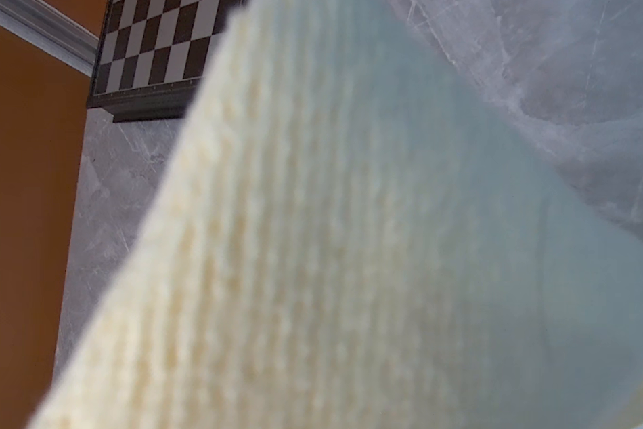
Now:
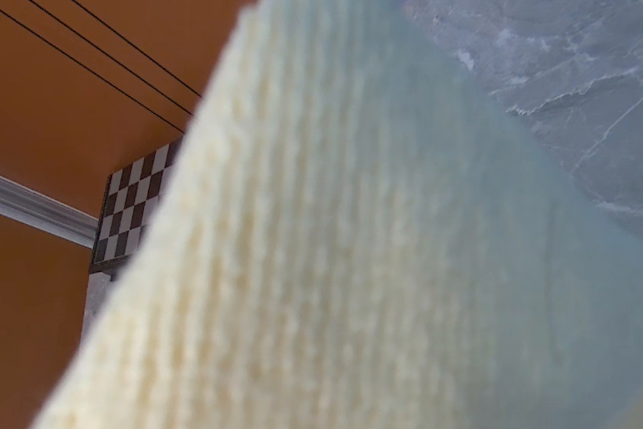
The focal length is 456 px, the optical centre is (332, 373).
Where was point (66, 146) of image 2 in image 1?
out of view
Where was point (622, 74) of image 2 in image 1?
out of view
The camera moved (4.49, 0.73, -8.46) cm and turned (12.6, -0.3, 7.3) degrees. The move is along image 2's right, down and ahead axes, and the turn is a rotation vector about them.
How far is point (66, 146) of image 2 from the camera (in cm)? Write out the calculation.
Match in image 1: out of view, so can't triangulate
Depth ≈ 69.6 cm
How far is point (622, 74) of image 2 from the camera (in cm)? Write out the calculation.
Match in image 1: out of view, so can't triangulate
Depth ≈ 29.7 cm
